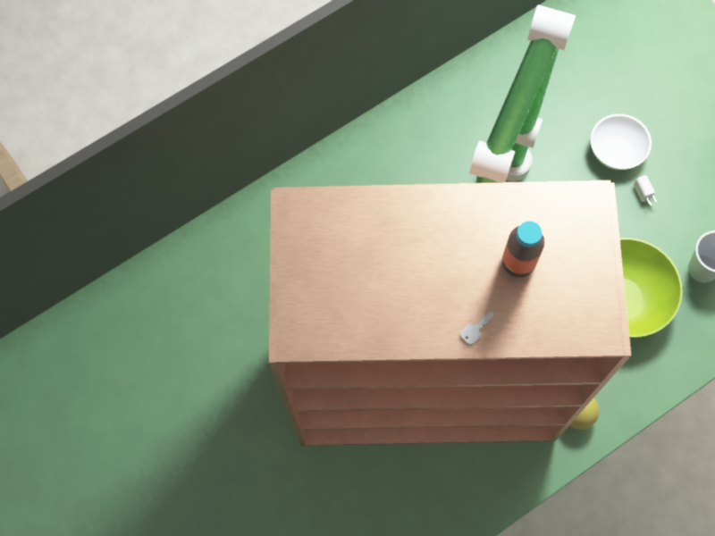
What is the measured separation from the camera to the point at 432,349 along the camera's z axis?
139.1 cm

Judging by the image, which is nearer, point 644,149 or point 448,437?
point 448,437

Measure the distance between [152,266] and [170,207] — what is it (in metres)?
0.139

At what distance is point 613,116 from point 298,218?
92.5 centimetres

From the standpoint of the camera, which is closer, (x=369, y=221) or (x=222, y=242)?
(x=369, y=221)

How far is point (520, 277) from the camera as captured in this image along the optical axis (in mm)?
1421

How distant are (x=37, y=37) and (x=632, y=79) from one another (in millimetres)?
1952

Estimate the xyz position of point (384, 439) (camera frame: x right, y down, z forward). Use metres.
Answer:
(0.049, 0.312, 1.968)

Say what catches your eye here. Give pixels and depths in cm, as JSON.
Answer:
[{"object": "key", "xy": [475, 330], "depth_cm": 139.5}, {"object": "charger", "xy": [644, 189], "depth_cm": 209.1}]

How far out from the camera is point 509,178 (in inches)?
83.58

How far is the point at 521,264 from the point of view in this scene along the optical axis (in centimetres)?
137.5

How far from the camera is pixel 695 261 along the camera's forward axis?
2000 mm

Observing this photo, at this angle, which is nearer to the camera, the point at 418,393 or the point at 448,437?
the point at 418,393

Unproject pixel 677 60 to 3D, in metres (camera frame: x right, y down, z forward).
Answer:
(0.654, -0.425, 2.222)

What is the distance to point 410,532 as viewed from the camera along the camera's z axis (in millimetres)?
1921

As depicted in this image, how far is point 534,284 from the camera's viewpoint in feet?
4.651

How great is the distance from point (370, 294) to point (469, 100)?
89.2 centimetres

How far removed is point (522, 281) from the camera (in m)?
1.419
